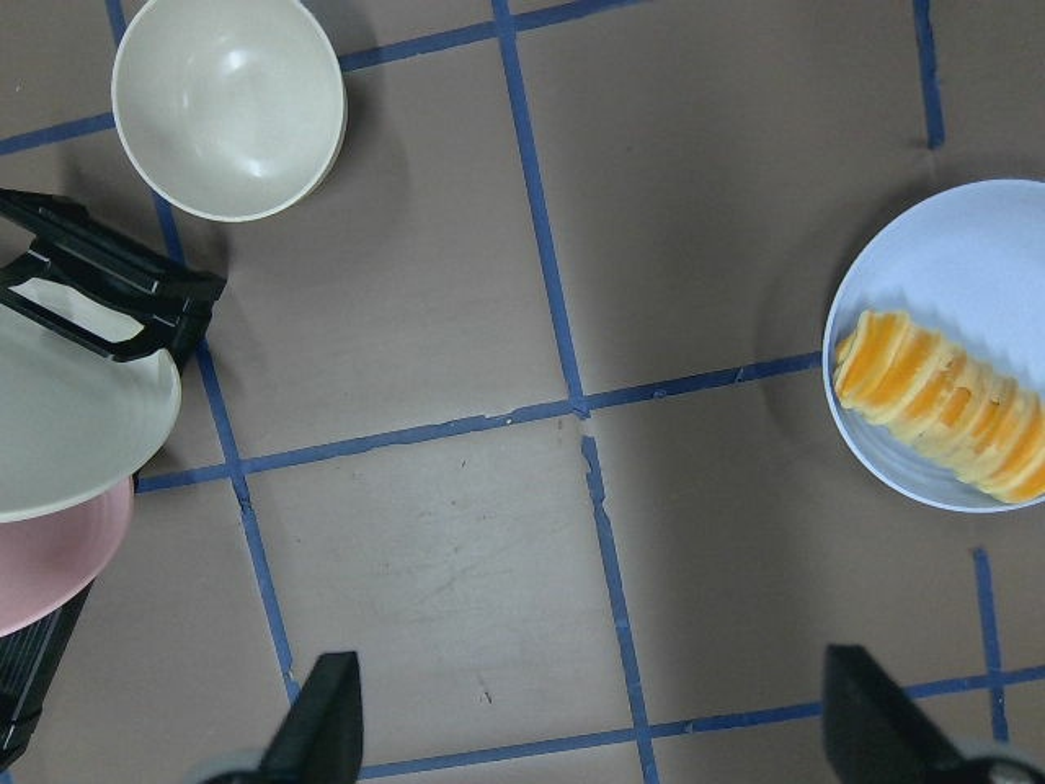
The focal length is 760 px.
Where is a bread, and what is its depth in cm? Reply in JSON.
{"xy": [964, 415], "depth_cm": 43.7}
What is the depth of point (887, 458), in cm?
47.5
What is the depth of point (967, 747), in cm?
52.0
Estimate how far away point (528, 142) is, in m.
0.474
